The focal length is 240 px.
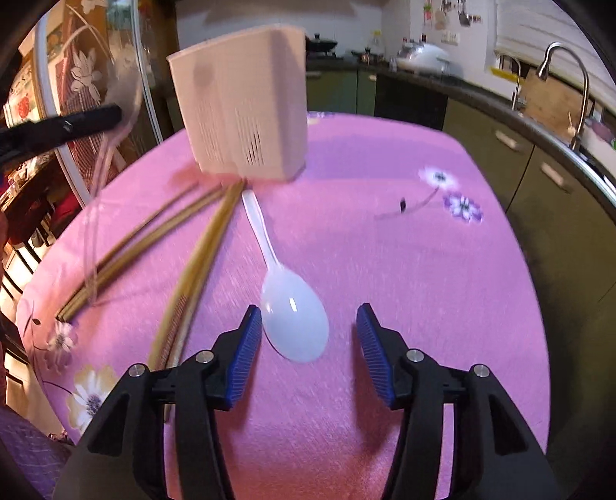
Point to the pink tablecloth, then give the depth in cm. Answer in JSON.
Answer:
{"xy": [404, 269], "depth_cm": 16.0}

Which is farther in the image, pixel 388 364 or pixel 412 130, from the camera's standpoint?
pixel 412 130

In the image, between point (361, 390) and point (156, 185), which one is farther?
point (156, 185)

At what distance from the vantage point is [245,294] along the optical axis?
0.498 ft

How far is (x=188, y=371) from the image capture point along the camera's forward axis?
66 millimetres

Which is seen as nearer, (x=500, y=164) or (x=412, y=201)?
(x=412, y=201)

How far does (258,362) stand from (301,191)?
163 mm

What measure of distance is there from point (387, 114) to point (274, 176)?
1.181 meters

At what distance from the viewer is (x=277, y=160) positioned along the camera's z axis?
22.2 cm

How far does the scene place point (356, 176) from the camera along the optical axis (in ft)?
0.801

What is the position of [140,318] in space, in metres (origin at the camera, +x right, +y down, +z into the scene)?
(-0.120, 0.047, 0.137)

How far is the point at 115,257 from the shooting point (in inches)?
7.12

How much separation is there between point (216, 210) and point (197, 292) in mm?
91

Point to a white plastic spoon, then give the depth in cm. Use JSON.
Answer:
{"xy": [287, 304], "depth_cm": 14.3}

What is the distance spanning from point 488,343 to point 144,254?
11.10 inches

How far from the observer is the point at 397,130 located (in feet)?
1.189

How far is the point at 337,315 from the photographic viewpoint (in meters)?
0.139

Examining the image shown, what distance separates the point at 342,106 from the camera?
140.6 centimetres

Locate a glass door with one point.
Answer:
(77, 77)

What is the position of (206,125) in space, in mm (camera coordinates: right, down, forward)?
(-108, -139, 213)
